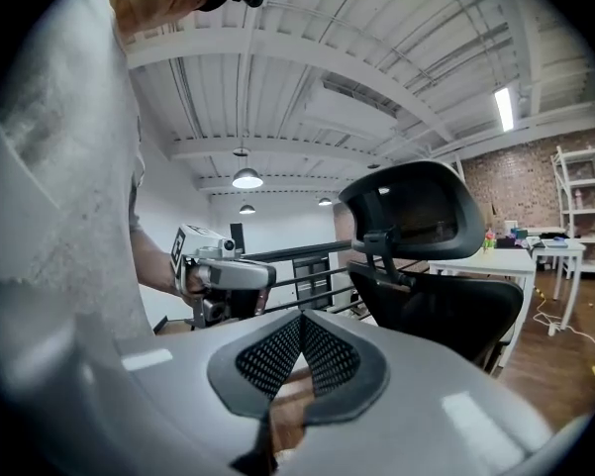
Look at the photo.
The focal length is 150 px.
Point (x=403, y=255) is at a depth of 26 cm.
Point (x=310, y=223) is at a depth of 687 cm.
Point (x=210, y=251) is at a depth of 20 cm.
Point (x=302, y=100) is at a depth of 170 cm.
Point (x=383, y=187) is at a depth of 27 cm.
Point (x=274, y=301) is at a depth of 628 cm.
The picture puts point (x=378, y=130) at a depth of 198 cm.
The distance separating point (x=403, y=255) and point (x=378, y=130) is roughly 277 cm.
